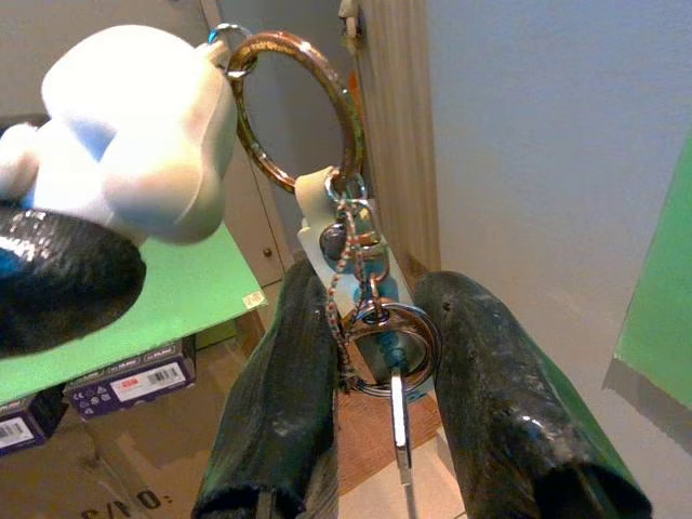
real distance pixel (207,176) to pixel (387,265) (mm):
36
pixel (573,391) or pixel (634,92) nearer camera:
pixel (573,391)
estimated depth of pixel (207,176) (mm):
63
estimated depth of pixel (477,334) (mm):
72
range to pixel (112,56) (mm):
65
